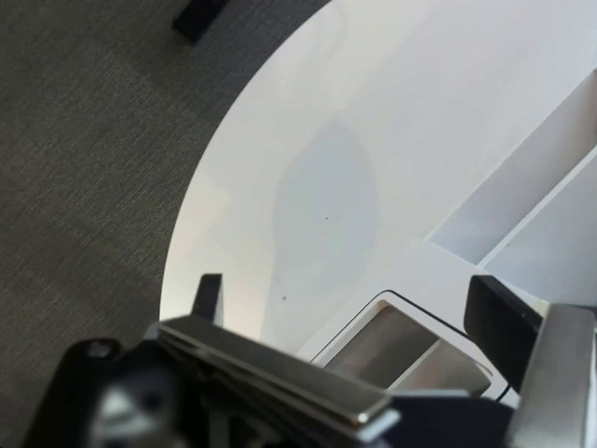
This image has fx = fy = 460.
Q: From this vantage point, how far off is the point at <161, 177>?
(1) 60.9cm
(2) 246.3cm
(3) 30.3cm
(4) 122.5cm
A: 4
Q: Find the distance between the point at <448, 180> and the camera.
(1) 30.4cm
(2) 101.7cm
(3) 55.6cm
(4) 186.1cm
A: 3
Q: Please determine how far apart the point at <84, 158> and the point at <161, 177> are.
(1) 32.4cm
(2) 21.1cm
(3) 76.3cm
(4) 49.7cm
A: 2
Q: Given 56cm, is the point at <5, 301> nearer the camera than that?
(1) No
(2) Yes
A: 1
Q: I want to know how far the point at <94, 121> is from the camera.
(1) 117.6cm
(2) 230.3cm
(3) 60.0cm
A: 1
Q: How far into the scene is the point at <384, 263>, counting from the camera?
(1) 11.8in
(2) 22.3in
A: 2
